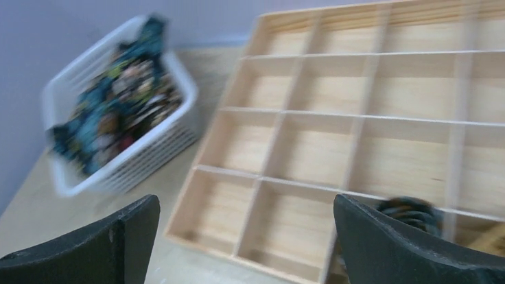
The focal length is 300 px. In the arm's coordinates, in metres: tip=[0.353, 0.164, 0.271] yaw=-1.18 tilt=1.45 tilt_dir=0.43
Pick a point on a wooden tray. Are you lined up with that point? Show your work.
Wooden tray: pixel (390, 132)
Going straight down, the gripper lands at: (320, 278)
Error right in the picture ~ 0.111 m
Error up in the picture ~ 0.180 m
Picture right, in the arm's axes = (cos(yaw), sin(yaw)) = (cos(-1.18), sin(-1.18)) = (0.381, -0.925)
Picture up, in the arm's axes = (-sin(yaw), cos(yaw)) = (0.925, 0.381)
Move = error right * picture right + error up * picture up = 0.111 * (0.381, -0.925) + 0.180 * (0.925, 0.381) = (0.209, -0.034) m
Target = tip + move = (0.353, 0.164) + (0.209, -0.034) = (0.562, 0.130) m
Distance to move = sqrt(0.209**2 + (-0.034)**2) = 0.212 m
Lined up (within 0.02 m)? 0.212 >= 0.02, so no
